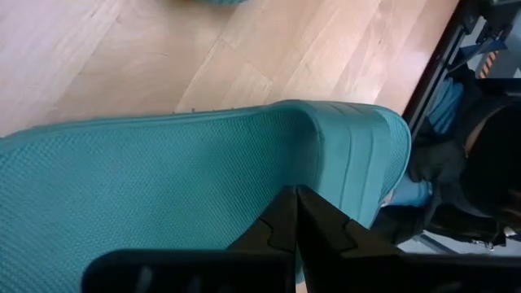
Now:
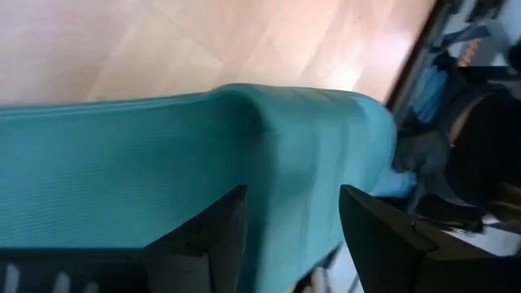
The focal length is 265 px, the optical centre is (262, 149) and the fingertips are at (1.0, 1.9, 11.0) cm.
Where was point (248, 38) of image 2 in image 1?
[292, 62]
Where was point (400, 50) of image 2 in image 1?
[416, 68]
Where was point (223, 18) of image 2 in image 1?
[273, 47]
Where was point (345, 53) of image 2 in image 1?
[368, 72]
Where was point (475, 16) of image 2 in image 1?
[484, 38]
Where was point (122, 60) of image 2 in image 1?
[200, 82]
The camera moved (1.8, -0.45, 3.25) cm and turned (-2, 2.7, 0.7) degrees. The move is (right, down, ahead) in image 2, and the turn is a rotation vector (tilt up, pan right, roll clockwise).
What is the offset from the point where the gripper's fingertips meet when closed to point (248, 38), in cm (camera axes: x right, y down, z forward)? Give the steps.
Match in image 1: (292, 62)
Lens distortion: small
With the camera's turn undone = (292, 62) rotated by (2, -2.7, -0.7) degrees = (279, 52)
Shift in x = 279 - 248 = 31 px
Pixels from centre = 279 - 262 = 17 px
Depth = (focal length × move right - pixels from centre × move ahead) / shift = (265 × 1.8 - 17 × 3.25) / 31 = (477 - 55.25) / 31 = 421.75 / 31 = 13.6 cm
Right of the camera = (x - centre x) × depth / focal length = (248 - 262) × 13.6 / 265 = -0.7 cm
Down from the camera = (y - centre y) × depth / focal length = (38 - 149) × 13.6 / 265 = -5.7 cm
From the fingertips = (right, down, depth) - fingertips = (-0.7, -5.7, 13.6) - (1.0, 1.9, 11.0) = (-1.7, -7.6, 2.6) cm
Between the fingers? no
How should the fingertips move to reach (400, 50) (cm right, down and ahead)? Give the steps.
Match in image 1: (416, 68)
Lens distortion: small
With the camera's turn undone = (416, 68) rotated by (2, -2.7, -0.7) degrees = (400, 58)
Shift in y = 58 - 50 = 8 px, too small to triangulate
Estimated depth ≈ 21.7 cm
Right of the camera = (x - centre x) × depth / focal length = (400 - 262) × 21.7 / 265 = 11.3 cm
Down from the camera = (y - centre y) × depth / focal length = (50 - 149) × 21.7 / 265 = -8.1 cm
From the fingertips = (right, down, depth) - fingertips = (11.3, -8.1, 21.7) - (1.0, 1.9, 11.0) = (10.3, -10.0, 10.7) cm
Between the fingers? no
